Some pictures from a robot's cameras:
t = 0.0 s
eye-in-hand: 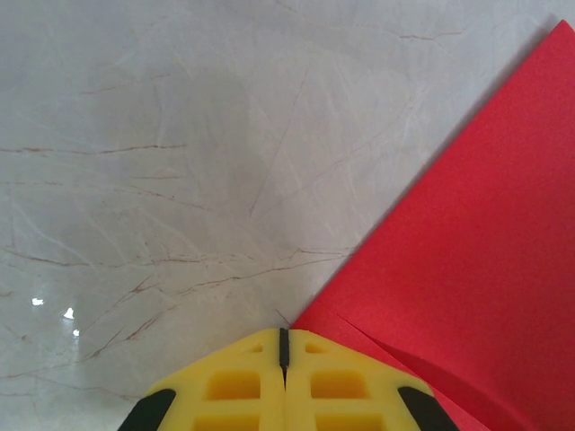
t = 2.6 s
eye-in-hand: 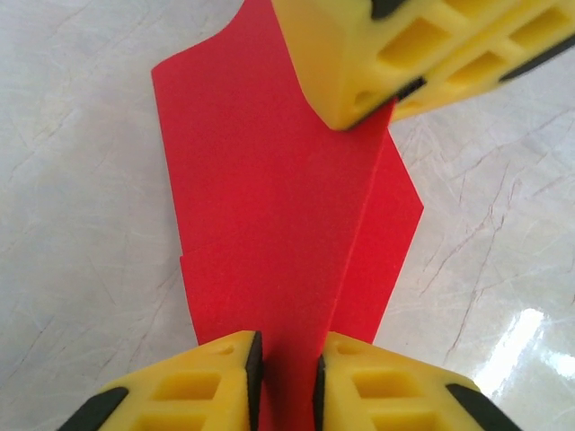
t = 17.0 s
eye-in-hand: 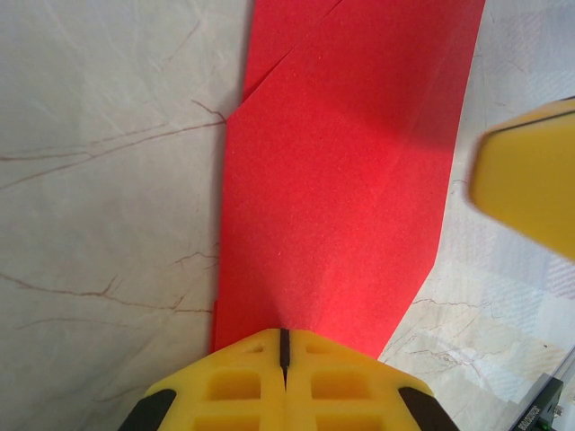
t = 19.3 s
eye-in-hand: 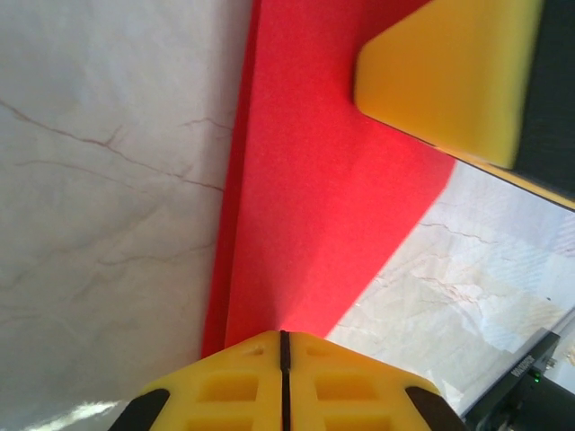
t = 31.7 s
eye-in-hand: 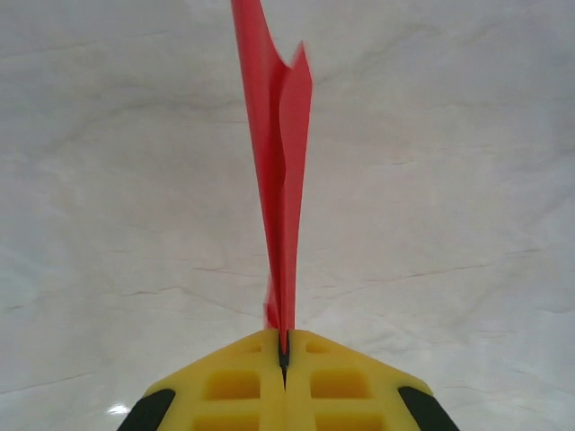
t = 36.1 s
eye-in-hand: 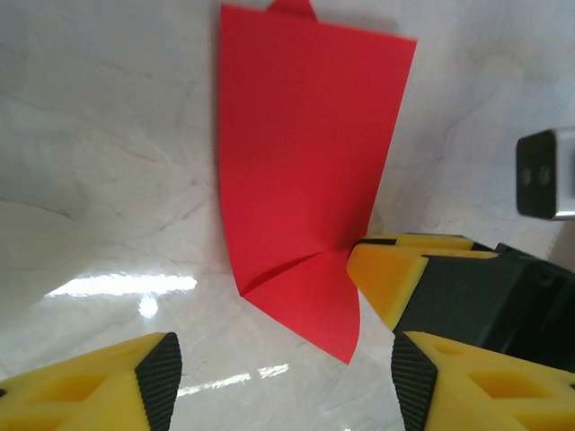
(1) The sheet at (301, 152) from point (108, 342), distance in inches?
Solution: The vector from the sheet at (301, 152) to point (108, 342) has a length of 3.9 in.
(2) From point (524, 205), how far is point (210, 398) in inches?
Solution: The distance from point (524, 205) to point (210, 398) is 7.4 in.
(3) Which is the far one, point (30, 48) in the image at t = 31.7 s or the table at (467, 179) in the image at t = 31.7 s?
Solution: Comparing point (30, 48) in the image at t = 31.7 s with the table at (467, 179) in the image at t = 31.7 s, the object at greater depth is the table at (467, 179) in the image at t = 31.7 s.
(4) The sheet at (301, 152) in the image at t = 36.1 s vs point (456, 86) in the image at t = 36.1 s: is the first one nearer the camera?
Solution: yes
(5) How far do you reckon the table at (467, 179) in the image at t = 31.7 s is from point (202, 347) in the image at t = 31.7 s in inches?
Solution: Point (202, 347) in the image at t = 31.7 s lies at a distance from the table at (467, 179) in the image at t = 31.7 s of about 8.7 in.
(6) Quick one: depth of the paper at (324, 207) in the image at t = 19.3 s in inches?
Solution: The paper at (324, 207) in the image at t = 19.3 s sits 3.7 in from the camera.
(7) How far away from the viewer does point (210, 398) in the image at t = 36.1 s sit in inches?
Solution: The range from the camera to point (210, 398) in the image at t = 36.1 s is 6.3 in.
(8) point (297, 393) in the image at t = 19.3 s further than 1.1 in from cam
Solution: yes
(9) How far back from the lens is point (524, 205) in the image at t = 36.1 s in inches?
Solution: In camera coordinates, point (524, 205) in the image at t = 36.1 s has a depth of 7.3 in.
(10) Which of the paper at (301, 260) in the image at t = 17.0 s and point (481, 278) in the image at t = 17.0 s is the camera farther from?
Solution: Comparing the paper at (301, 260) in the image at t = 17.0 s with point (481, 278) in the image at t = 17.0 s, the object at greater depth is point (481, 278) in the image at t = 17.0 s.
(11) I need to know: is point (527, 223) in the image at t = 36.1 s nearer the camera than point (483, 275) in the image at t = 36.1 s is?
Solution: no
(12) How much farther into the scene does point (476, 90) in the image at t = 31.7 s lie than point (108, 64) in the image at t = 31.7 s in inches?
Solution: The range offset of point (476, 90) in the image at t = 31.7 s beyond point (108, 64) in the image at t = 31.7 s is 1.6 in.
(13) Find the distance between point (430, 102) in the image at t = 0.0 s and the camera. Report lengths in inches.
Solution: The distance between the camera and point (430, 102) in the image at t = 0.0 s comes out to 3.5 in.
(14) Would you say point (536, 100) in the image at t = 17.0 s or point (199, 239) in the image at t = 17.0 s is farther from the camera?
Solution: Depth comparison of point (536, 100) in the image at t = 17.0 s and point (199, 239) in the image at t = 17.0 s: the farther is point (536, 100) in the image at t = 17.0 s.
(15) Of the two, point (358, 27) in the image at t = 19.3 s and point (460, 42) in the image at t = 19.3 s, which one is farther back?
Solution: In terms of distance to the camera, between point (358, 27) in the image at t = 19.3 s and point (460, 42) in the image at t = 19.3 s the larger belongs to point (358, 27) in the image at t = 19.3 s.
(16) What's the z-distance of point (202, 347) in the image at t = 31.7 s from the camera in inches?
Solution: The picture puts point (202, 347) in the image at t = 31.7 s at a depth of 8.9 in.
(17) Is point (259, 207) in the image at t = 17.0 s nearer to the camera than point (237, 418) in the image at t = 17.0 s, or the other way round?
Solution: Measured from the camera, the closer of point (237, 418) in the image at t = 17.0 s and point (259, 207) in the image at t = 17.0 s is point (237, 418) in the image at t = 17.0 s.
